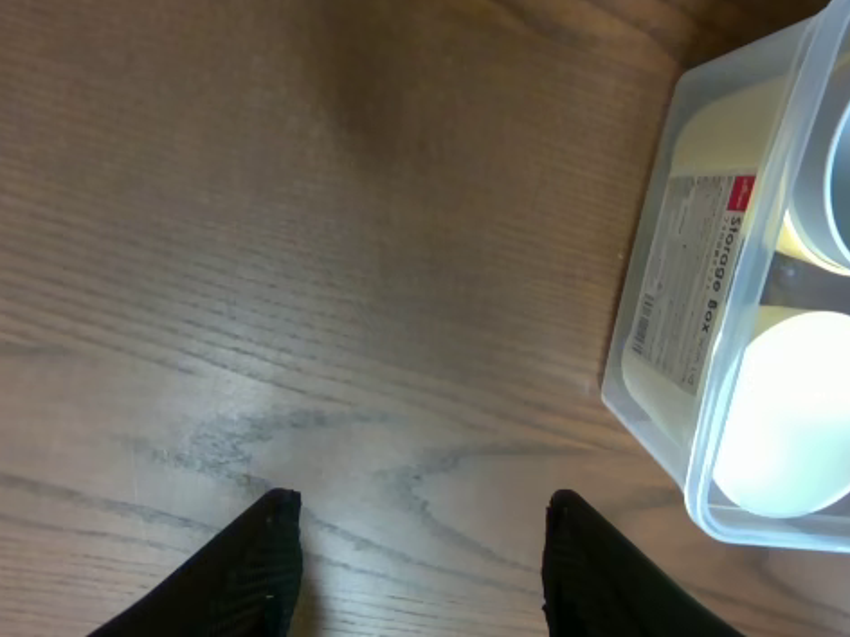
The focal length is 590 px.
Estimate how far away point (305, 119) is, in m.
0.24
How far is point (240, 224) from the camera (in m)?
0.25
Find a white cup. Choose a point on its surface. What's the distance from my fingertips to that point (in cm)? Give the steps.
Where the fingertips would meet: at (406, 526), depth ≈ 9.5 cm
White cup: at (814, 403), depth ≈ 20.6 cm
Ahead = object depth − fingertip depth = 20.6 − 9.5 = 11.1 cm
Right of the fingertips ≈ 14.4 cm
Down from the fingertips ≈ -0.4 cm
Total distance = √(ahead² + right² + down²) = √(11.1² + 14.4² + (-0.4)²) = 18.2 cm
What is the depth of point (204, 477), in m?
0.27
